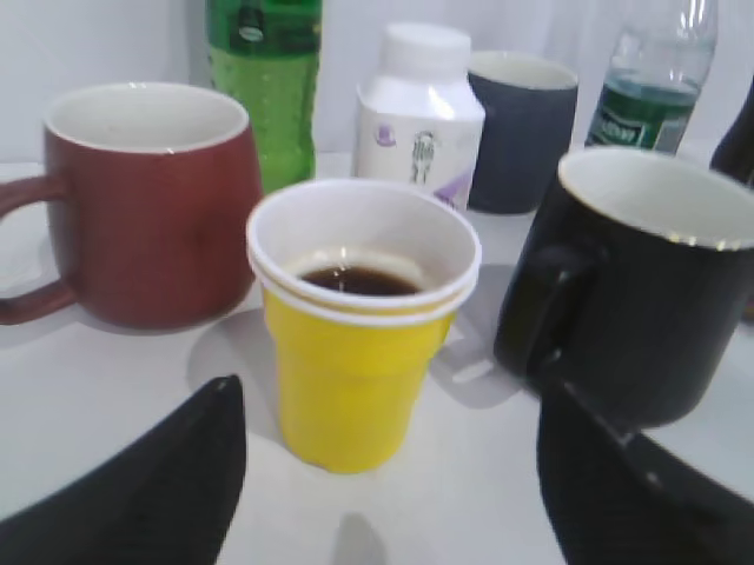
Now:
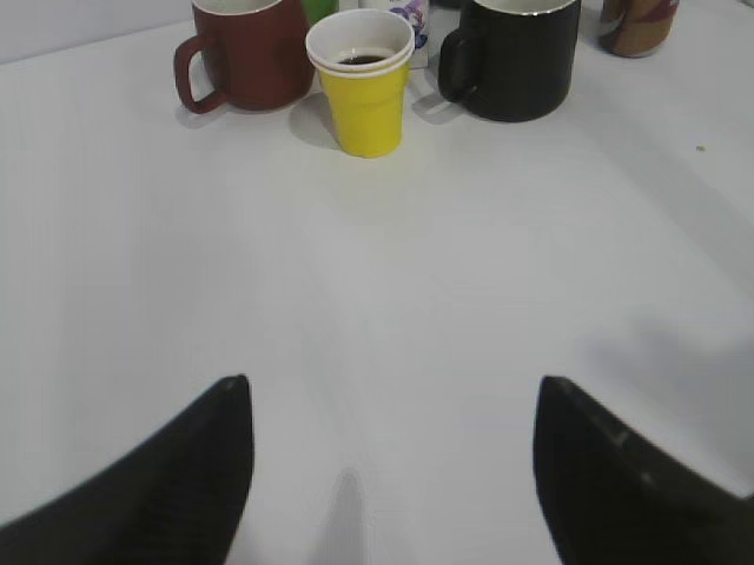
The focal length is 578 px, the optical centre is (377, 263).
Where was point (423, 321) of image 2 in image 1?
out of view
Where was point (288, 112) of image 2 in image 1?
[191, 339]
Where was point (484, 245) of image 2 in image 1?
out of view
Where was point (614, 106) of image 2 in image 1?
out of view
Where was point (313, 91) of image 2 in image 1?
[247, 306]
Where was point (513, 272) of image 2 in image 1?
out of view
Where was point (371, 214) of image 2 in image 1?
out of view
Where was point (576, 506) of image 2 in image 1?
on the gripper
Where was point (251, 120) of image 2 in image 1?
[116, 346]
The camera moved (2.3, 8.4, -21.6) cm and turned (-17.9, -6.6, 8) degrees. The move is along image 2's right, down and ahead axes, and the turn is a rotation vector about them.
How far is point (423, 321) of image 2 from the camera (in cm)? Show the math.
Same point in image 1: out of view, so can't triangulate
Depth by eye ≈ 33.1 cm
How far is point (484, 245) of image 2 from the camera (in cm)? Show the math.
Same point in image 1: out of view, so can't triangulate
Depth by eye ≈ 36.5 cm
